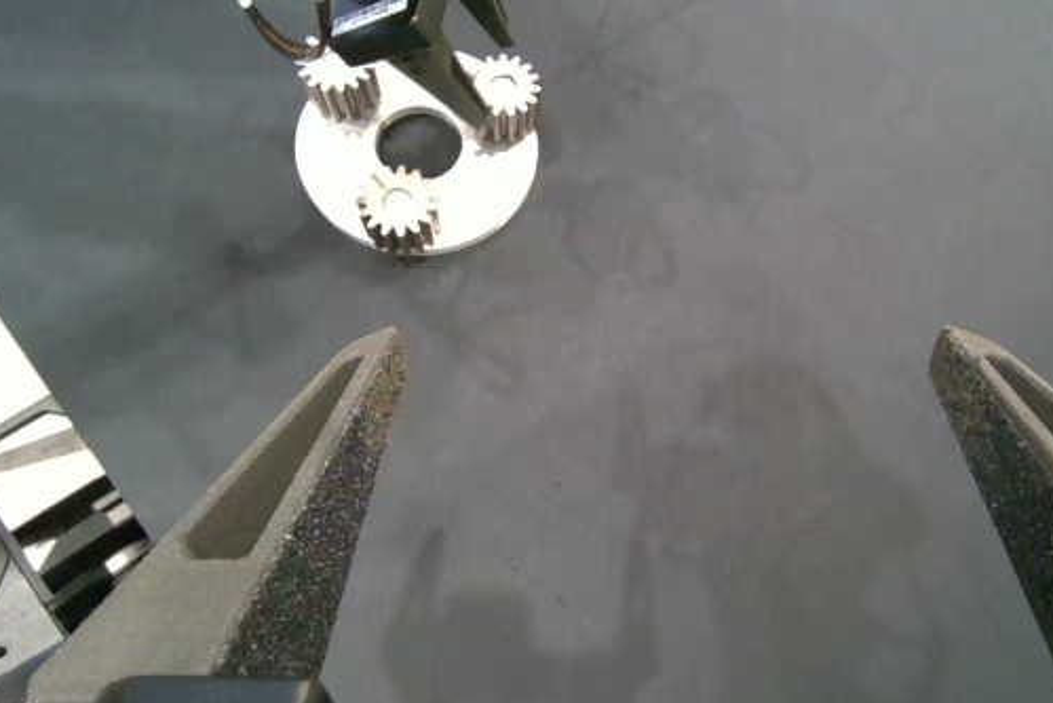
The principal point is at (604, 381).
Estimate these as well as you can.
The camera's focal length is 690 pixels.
Estimate the offset from the camera to the white disc in inches, expressed along x right, y forward, z up.
Answer:
(-2.7, 15.6, 4.5)
Express the location of the toothed metal gear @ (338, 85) relative to the camera as a 3D vector in inches, with the axes being x right, y forward, z up.
Answer:
(-5.8, 14.8, 6.4)
